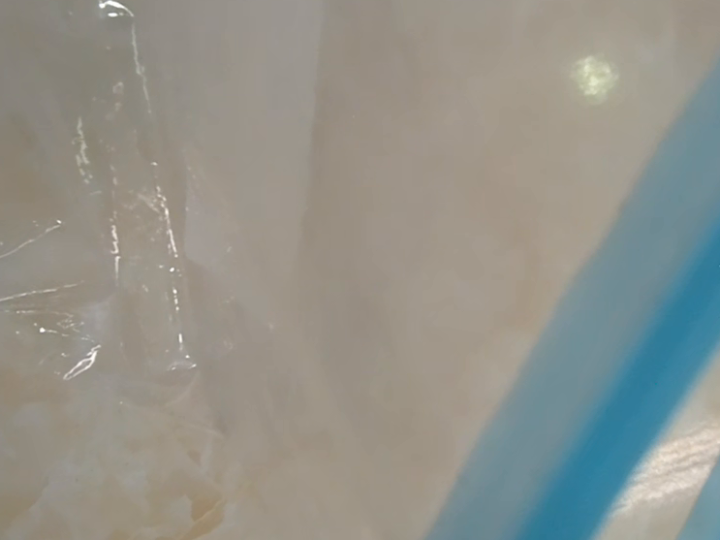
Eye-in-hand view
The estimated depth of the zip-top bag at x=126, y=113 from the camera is 248 mm.
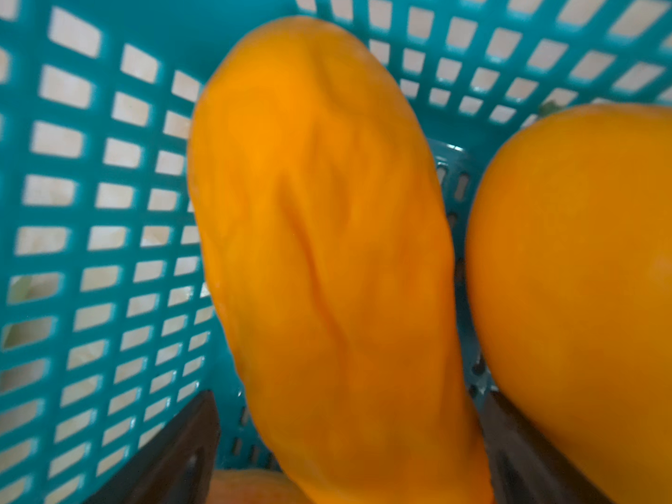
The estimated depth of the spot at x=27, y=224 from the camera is 79 mm.
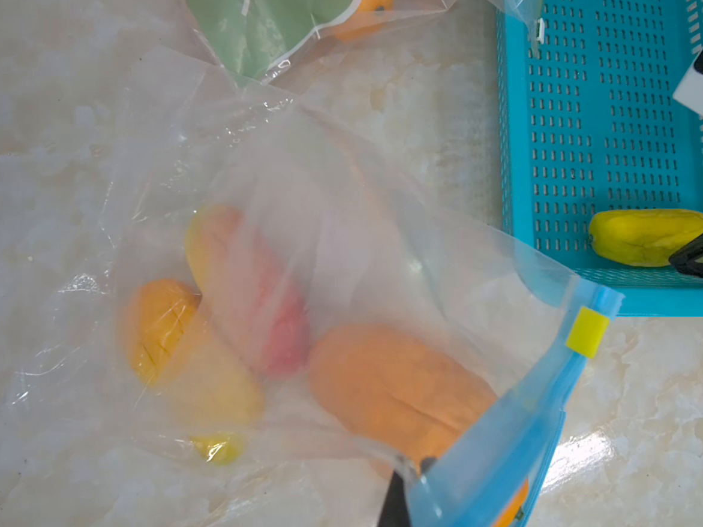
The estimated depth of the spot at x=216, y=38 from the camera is 254 mm.
